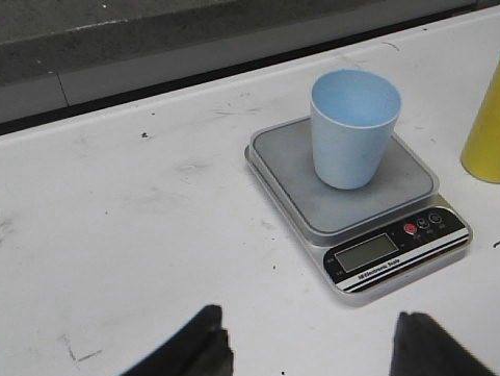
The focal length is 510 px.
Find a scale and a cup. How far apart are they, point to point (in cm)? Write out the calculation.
Scale: pixel (382, 234), depth ≈ 44.9 cm
Cup: pixel (357, 104), depth ≈ 45.1 cm
Difference across the image ≈ 11.7 cm
Depth difference = 45.1 − 44.9 = 0.2 cm
Straight-line distance = √(difference across the image² + depth difference²) = √(11.7² + 0.2²) = 11.7 cm
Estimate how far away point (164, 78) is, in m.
0.585
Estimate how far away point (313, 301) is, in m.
0.425
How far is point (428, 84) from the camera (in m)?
0.644
